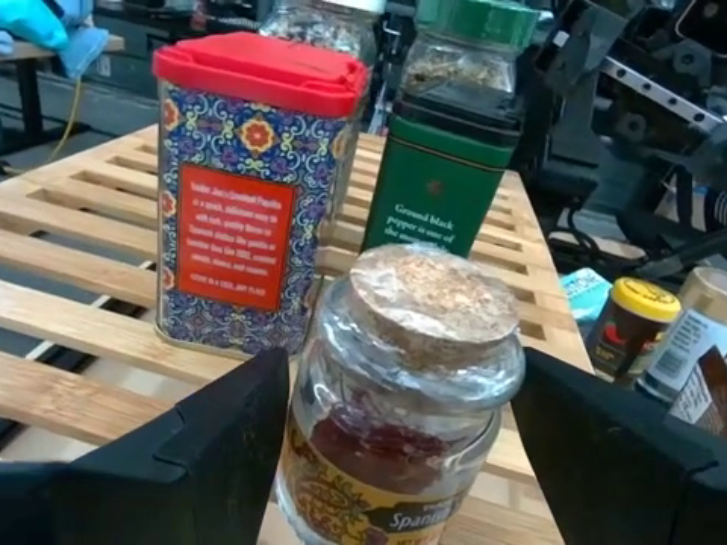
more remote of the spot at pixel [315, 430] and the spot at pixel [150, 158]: spot at pixel [150, 158]
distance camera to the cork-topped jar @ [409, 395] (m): 0.077
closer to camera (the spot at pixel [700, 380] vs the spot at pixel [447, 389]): spot at pixel [447, 389]
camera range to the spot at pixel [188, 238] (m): 0.129
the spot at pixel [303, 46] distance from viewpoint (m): 0.154
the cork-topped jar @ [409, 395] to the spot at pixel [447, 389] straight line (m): 0.006
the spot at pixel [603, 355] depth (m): 0.408
